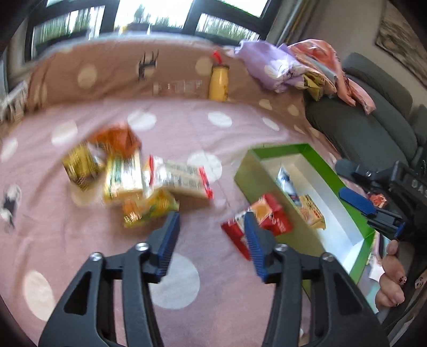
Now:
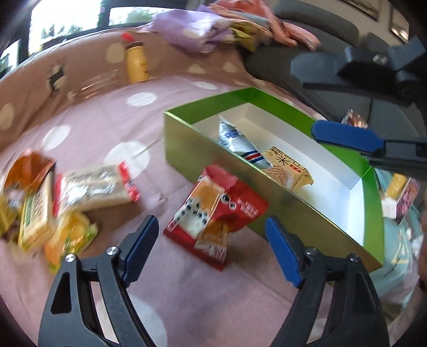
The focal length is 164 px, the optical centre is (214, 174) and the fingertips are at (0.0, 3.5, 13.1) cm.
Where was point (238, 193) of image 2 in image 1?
[279, 216]
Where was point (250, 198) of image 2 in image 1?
[284, 220]
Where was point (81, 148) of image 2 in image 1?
[165, 142]
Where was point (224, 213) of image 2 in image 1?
[268, 224]
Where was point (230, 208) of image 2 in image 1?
[272, 222]
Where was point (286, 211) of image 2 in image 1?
[301, 236]
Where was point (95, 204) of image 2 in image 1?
[182, 190]
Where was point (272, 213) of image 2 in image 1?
[293, 235]
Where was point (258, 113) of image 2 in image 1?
[305, 164]
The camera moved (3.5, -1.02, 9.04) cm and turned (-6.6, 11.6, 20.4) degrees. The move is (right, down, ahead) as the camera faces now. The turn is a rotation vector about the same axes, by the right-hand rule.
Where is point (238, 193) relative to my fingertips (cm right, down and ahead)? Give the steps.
In image 1: (279, 216)
Lens distortion: too large to triangulate
Estimated depth ≈ 13.2 cm
Right of the camera = (x - centre x) * depth / focal length = (238 - 214) * 13.2 / 164 = 1.9 cm
Down from the camera = (y - centre y) * depth / focal length = (193 - 174) * 13.2 / 164 = 1.5 cm
From the fingertips = (right, down, depth) - fingertips = (1.9, 1.5, 13.2) - (0.0, 3.5, 13.1) = (1.9, -2.0, 0.1) cm
Would the fingertips close on that exact spot? no
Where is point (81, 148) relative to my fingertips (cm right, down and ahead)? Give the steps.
In image 1: (165, 142)
Lens distortion: too large to triangulate
Estimated depth ≈ 19.9 cm
Right of the camera ≈ -21.5 cm
Down from the camera ≈ -4.2 cm
From the fingertips = (right, down, depth) - fingertips = (-21.5, -4.2, 19.9) - (0.0, 3.5, 13.1) = (-21.5, -7.7, 6.8) cm
Would the fingertips close on that exact spot? no
